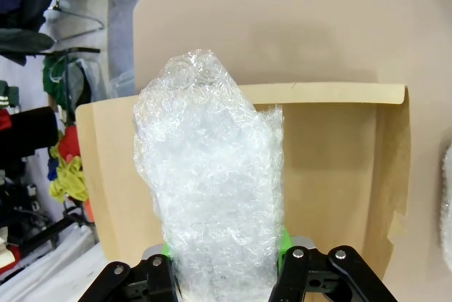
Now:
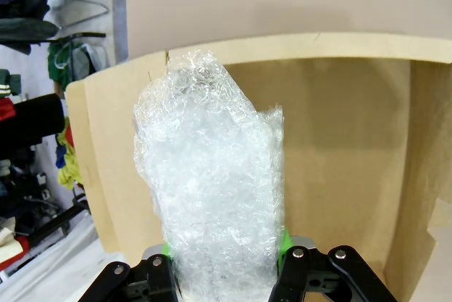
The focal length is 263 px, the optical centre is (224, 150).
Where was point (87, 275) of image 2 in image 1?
[77, 286]
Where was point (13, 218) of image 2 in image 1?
[6, 227]
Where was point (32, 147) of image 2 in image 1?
[23, 159]
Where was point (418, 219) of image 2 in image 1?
[381, 229]
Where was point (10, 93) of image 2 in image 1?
[8, 104]
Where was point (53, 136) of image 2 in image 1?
[45, 149]
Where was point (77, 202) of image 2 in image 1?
[68, 215]
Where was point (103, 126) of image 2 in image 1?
[112, 147]
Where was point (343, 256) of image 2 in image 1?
on the gripper
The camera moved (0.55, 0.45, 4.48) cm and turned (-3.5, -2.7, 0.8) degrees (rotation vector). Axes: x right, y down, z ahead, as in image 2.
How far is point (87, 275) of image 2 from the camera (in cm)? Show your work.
Match in image 1: (77, 286)
Lens distortion: too large to triangulate
Depth ≈ 114.9 cm
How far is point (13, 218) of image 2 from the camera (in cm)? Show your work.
Match in image 1: (6, 227)
Lens distortion: too large to triangulate
Depth ≈ 94.2 cm
